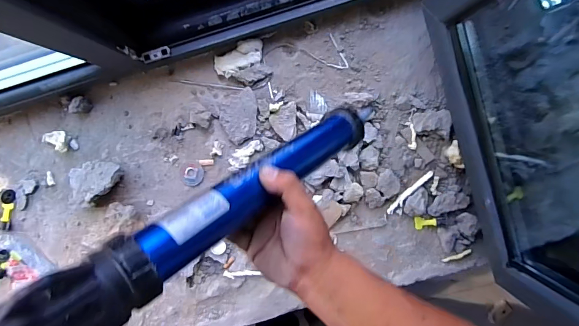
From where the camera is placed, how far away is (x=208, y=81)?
75.6 centimetres

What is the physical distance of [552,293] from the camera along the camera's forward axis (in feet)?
1.820

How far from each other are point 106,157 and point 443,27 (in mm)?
673

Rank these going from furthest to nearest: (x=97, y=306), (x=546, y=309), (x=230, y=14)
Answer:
(x=230, y=14) → (x=546, y=309) → (x=97, y=306)

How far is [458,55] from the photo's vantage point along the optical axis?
615mm

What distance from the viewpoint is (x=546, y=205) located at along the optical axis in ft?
2.510

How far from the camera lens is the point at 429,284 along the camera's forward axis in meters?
1.353

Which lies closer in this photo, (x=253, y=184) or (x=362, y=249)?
(x=253, y=184)

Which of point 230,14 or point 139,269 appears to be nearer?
point 139,269

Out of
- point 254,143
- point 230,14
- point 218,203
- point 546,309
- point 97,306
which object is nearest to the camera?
point 97,306

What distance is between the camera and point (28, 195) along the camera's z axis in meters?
0.775

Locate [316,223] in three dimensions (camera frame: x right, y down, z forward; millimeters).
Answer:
(27, 63, 387)

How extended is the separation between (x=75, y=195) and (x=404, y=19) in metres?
0.739

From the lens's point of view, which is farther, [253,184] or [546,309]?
[546,309]

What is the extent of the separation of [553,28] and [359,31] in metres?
0.361

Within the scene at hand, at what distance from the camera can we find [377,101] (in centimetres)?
75.2

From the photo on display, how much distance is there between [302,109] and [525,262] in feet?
1.591

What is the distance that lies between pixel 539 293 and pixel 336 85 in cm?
48.6

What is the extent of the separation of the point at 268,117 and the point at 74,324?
543mm

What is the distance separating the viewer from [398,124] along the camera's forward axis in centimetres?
75.5

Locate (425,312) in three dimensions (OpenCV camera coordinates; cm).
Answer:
(13.7, 15.2, 37.9)

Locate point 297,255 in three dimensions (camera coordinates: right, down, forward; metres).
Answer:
(0.008, 0.096, 0.384)

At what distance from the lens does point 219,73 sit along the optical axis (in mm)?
745
